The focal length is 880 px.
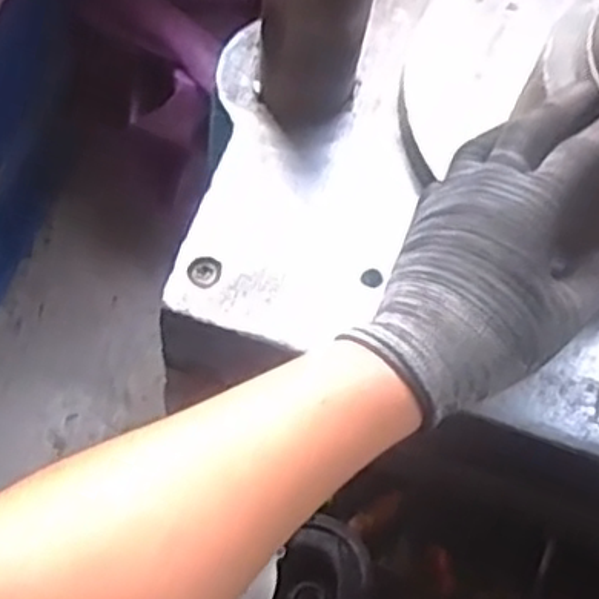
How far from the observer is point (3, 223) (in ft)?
3.104

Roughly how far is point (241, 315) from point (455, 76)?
21.8 cm

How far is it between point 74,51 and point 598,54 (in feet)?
1.904

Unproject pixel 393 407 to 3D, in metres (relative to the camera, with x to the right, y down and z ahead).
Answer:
(0.043, 0.052, 0.420)

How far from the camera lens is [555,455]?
91.2 cm

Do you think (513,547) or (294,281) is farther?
(513,547)

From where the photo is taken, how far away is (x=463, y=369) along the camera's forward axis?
0.433 metres

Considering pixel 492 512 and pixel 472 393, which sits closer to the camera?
pixel 472 393

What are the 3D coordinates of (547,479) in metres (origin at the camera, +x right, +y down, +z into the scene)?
(0.248, 0.185, 0.911)

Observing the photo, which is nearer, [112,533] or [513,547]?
[112,533]

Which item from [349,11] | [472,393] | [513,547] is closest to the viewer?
[472,393]

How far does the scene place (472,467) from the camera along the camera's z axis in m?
0.911

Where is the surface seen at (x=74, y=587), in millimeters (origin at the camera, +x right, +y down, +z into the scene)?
(-89, 114, 330)

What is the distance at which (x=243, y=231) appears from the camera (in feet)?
1.849

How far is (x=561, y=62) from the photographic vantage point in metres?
0.530

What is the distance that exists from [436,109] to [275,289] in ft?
0.533

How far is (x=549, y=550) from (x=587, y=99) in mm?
542

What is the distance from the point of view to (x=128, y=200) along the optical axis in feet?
3.449

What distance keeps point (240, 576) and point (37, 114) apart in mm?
661

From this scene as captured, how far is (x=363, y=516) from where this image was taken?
0.883 meters

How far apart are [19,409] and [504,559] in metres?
0.538

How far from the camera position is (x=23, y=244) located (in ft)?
3.297

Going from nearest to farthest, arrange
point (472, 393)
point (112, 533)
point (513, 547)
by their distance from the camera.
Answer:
1. point (112, 533)
2. point (472, 393)
3. point (513, 547)
